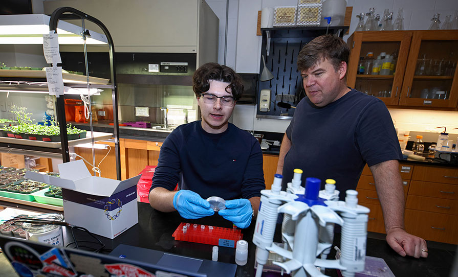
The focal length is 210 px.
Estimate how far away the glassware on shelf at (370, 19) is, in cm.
235.7
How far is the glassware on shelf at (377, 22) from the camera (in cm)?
235.2
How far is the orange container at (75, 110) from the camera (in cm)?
304.3
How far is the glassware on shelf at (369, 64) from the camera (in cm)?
240.8
